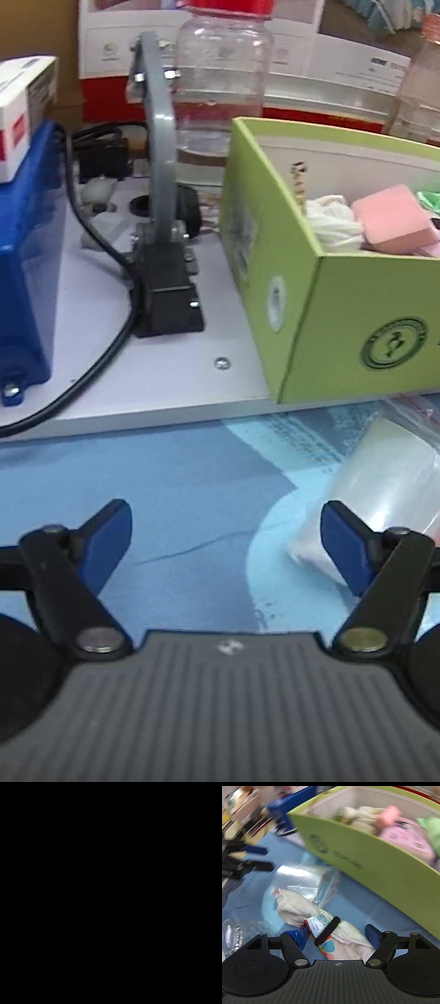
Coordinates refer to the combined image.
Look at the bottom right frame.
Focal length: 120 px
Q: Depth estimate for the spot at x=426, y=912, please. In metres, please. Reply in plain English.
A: Along the camera's viewing axis, the spot at x=426, y=912 is 0.097 metres out.
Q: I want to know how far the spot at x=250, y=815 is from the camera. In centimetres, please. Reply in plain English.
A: The estimated depth of the spot at x=250, y=815 from the camera is 42.6 centimetres.
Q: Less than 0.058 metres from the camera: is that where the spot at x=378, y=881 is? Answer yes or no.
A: No
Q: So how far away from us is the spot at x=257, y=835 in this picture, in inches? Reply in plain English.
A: The z-distance from the camera to the spot at x=257, y=835 is 15.0 inches.
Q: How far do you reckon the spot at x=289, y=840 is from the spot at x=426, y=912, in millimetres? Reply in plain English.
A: As the crow flies, the spot at x=289, y=840 to the spot at x=426, y=912 is 291 millimetres.
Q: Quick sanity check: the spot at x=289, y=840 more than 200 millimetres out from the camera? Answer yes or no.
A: Yes
